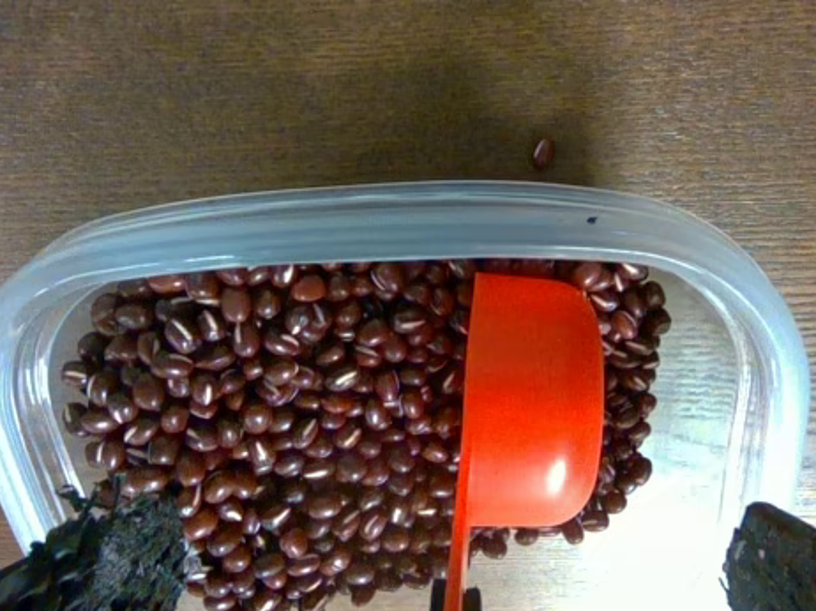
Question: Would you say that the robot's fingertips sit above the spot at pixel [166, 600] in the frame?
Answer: yes

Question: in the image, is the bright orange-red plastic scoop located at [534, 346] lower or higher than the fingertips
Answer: higher

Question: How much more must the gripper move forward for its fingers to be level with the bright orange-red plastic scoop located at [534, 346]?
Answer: 3.0 centimeters

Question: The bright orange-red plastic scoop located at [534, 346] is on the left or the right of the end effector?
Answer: right

